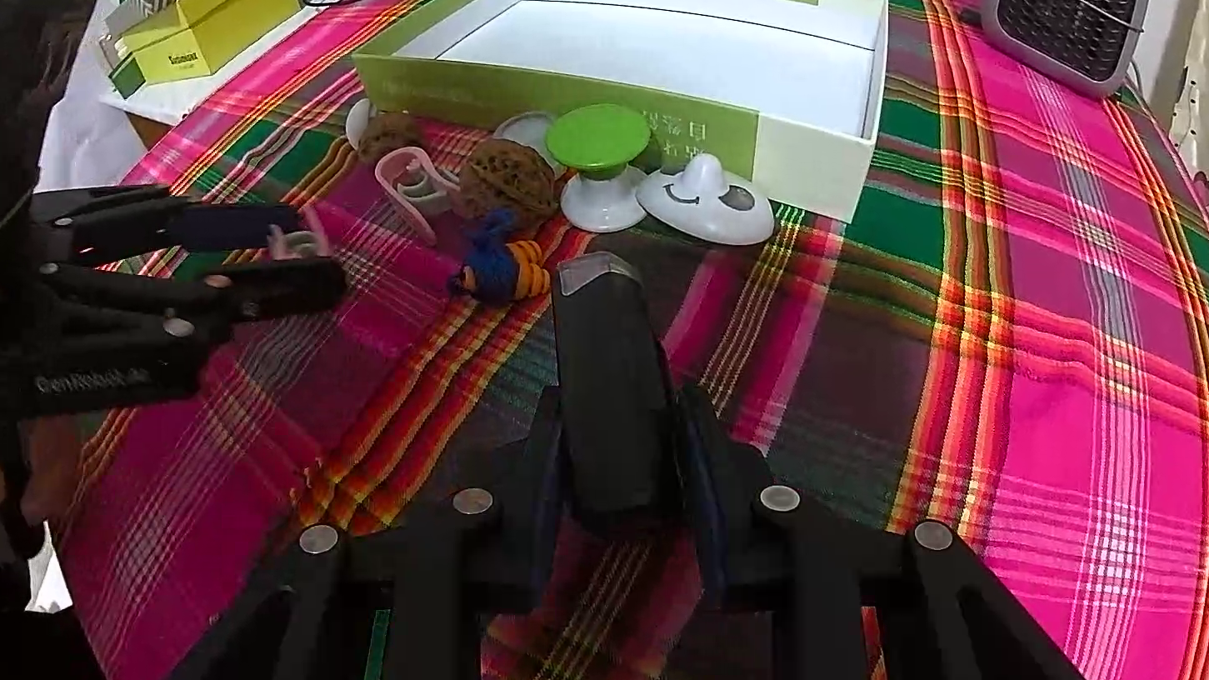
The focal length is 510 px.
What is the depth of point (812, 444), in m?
0.119
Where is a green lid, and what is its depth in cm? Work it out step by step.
Position in the image: (596, 137)
Edge pixels: (546, 146), (650, 129)
Size in the image = √((650 - 546)² + (146 - 129)²) = 105 px
True size ≈ 3.3 cm
Distance from the camera = focal length · true size / size in the image = 510 · 3.3 / 105 = 16.0 cm
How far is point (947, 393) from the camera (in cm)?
12.2
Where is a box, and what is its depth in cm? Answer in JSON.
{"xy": [762, 70], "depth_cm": 23.1}
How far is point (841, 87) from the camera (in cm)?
21.8
